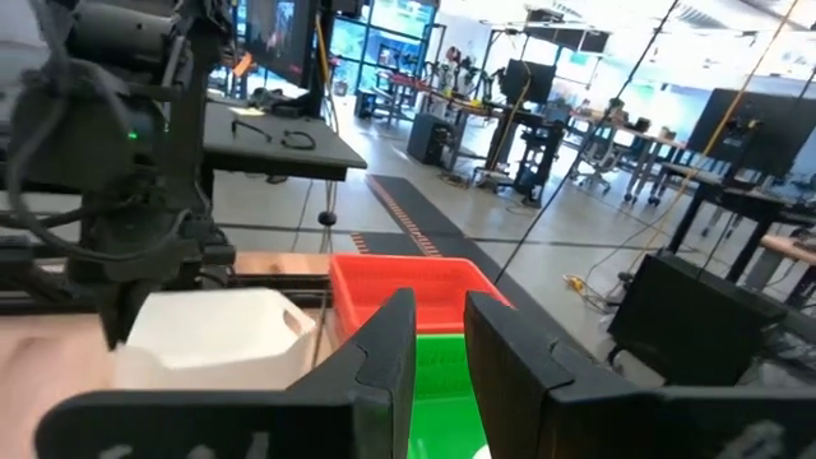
**Holding the gripper in place, would the green basket at <454, 403> need a rightward shift to come in line with it?**
No

**Is the orange basket at <370, 276> inside the sphere of radius 700 millimeters centered on the gripper fingertips?**
Yes

**Which way does the green basket at <454, 403> have to go in the picture to reach the orange basket at <370, 276>? Up or down?**
up

